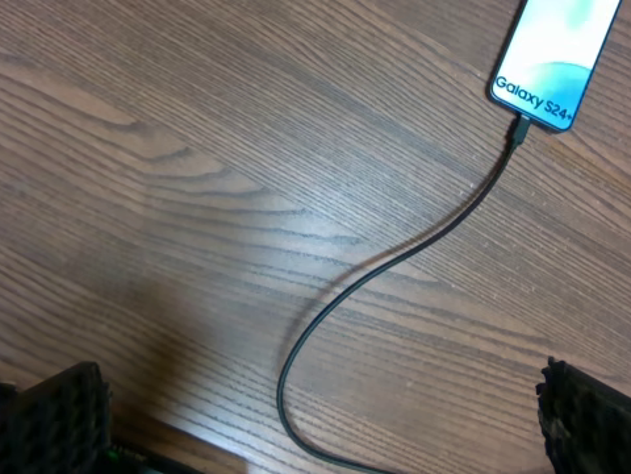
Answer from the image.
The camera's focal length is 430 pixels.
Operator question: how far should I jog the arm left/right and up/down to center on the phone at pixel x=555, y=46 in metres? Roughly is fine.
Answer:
0.19 meters right; 0.06 meters up
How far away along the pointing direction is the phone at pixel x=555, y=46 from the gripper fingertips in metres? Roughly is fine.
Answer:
about 0.30 meters
